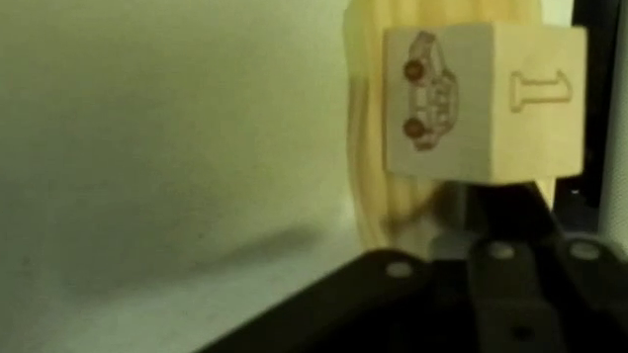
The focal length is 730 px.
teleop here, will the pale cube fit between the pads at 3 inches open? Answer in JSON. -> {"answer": true}
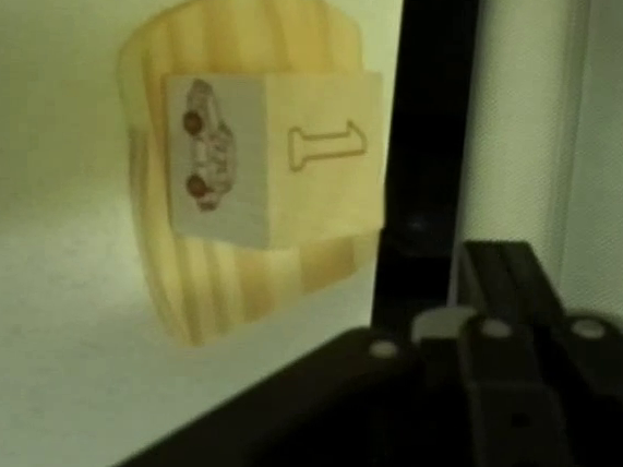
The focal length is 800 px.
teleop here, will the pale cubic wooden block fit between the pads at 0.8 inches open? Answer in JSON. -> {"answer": false}
